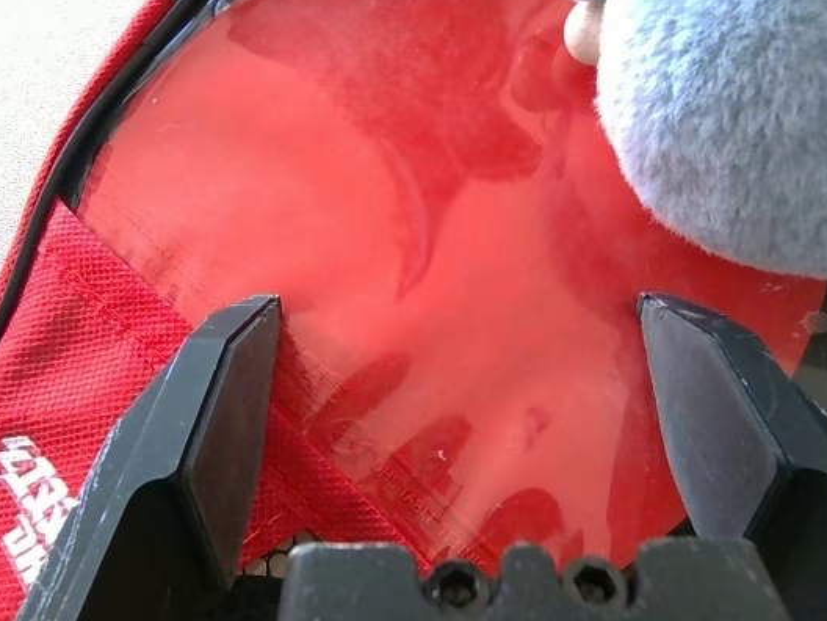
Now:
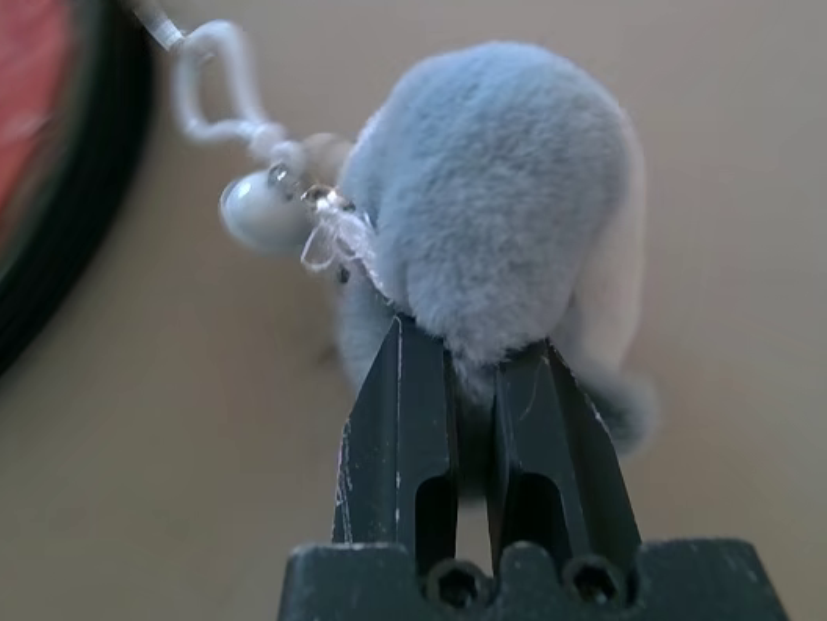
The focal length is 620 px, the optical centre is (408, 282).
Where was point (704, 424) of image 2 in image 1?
out of view
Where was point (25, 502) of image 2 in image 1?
out of view
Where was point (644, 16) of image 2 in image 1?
out of view
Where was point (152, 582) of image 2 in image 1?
out of view
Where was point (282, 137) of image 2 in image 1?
out of view
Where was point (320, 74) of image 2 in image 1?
out of view
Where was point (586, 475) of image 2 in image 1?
on the gripper
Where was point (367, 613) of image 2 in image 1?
on the gripper
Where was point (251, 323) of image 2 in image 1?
out of view
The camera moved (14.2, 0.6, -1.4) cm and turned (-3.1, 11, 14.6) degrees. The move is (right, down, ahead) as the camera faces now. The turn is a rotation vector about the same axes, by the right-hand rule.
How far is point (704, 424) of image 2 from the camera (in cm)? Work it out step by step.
Match in image 1: out of view, so can't triangulate
Depth by eye ≈ 14.3 cm
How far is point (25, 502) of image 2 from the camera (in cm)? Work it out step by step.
Match in image 1: out of view, so can't triangulate
Depth by eye ≈ 13.6 cm
